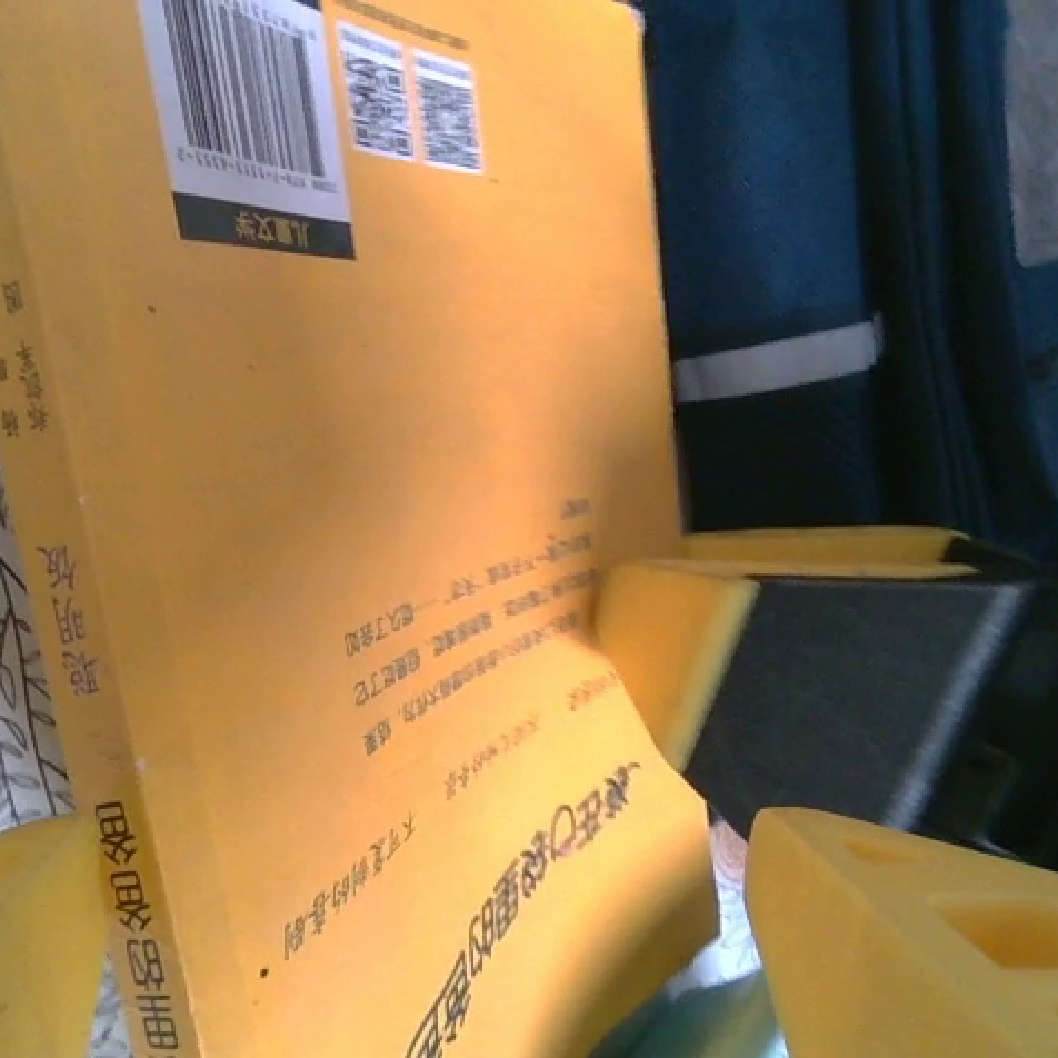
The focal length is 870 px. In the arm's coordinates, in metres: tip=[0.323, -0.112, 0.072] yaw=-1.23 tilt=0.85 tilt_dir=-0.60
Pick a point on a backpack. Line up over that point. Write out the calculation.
Backpack: at (887, 172)
Spot straight below the gripper: (301, 801)
Gap right in the picture ≈ 0.152 m
Gap up in the picture ≈ 0.117 m
Picture right, in the arm's axes = (cos(yaw), sin(yaw)) = (cos(-1.23), sin(-1.23)) = (0.334, -0.942)
Picture up, in the arm's axes = (-sin(yaw), cos(yaw)) = (0.942, 0.334)
Move = gap right × picture right + gap up × picture up = 0.152 × (0.334, -0.942) + 0.117 × (0.942, 0.334) = (0.161, -0.104) m
New position = tip + move = (0.323, -0.112) + (0.161, -0.104) = (0.484, -0.216) m
Distance to move = √(0.161² + (-0.104)²) = 0.192 m
Lined up already (within 0.02 m)? 0.192 ≥ 0.02, so no
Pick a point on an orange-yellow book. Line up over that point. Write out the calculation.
Orange-yellow book: at (310, 265)
Spot straight below the gripper: (301, 801)
Gap right in the picture ≈ 0.004 m
Gap up in the picture ≈ 0.071 m
Picture right, in the arm's axes = (cos(yaw), sin(yaw)) = (cos(-1.23), sin(-1.23)) = (0.334, -0.942)
Picture up, in the arm's axes = (-sin(yaw), cos(yaw)) = (0.942, 0.334)
Move = gap right × picture right + gap up × picture up = 0.004 × (0.334, -0.942) + 0.071 × (0.942, 0.334) = (0.068, 0.020) m
New position = tip + move = (0.323, -0.112) + (0.068, 0.020) = (0.391, -0.092) m
Distance to move = √(0.068² + 0.020²) = 0.071 m
Lined up already (within 0.02 m)? 0.071 ≥ 0.02, so no
